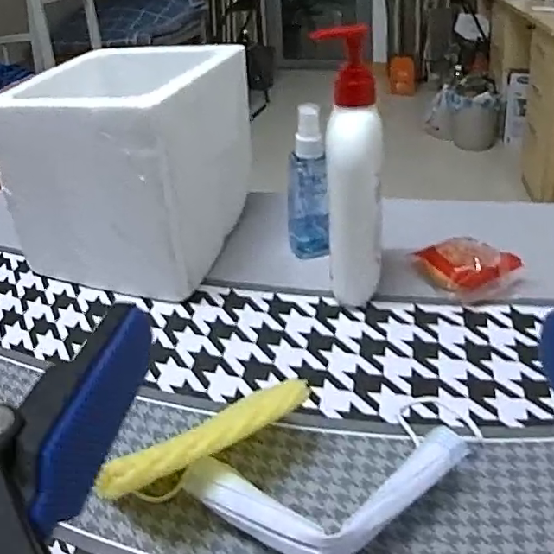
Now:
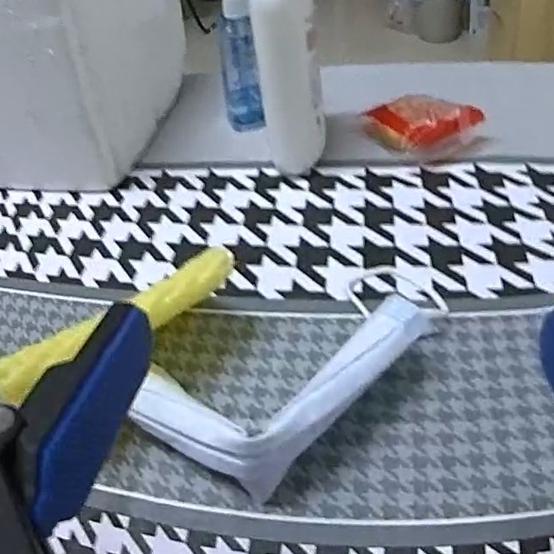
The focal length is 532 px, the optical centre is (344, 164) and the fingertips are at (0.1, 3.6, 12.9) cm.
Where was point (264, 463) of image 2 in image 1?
out of view
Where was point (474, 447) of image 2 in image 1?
[496, 547]
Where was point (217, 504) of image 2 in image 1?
out of view
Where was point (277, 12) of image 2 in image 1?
[352, 170]
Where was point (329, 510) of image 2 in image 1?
out of view
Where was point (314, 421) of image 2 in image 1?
[377, 524]
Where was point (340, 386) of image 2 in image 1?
[398, 498]
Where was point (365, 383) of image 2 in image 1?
[416, 495]
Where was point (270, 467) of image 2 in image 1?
out of view
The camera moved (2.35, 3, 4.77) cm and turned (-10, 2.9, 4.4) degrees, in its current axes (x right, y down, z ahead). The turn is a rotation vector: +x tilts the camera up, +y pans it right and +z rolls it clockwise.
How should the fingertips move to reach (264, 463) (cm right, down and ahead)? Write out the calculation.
Same point in image 1: out of view, so can't triangulate
Estimated depth ≈ 14.8 cm
Right of the camera ≈ -2.6 cm
Down from the camera ≈ 9.5 cm
Offset = (right, down, depth) − fingertips = (-2.6, 9.5, 14.8) − (0.1, 3.6, 12.9) = (-2.7, 5.9, 1.9) cm
Between the fingers? no
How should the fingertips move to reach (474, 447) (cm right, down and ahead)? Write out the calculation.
Same point in image 1: (496, 547)
Lens distortion: too large to triangulate
Estimated depth ≈ 18.4 cm
Right of the camera ≈ 5.1 cm
Down from the camera ≈ 11.2 cm
Offset = (right, down, depth) − fingertips = (5.1, 11.2, 18.4) − (0.1, 3.6, 12.9) = (5.0, 7.6, 5.5) cm
Between the fingers? no
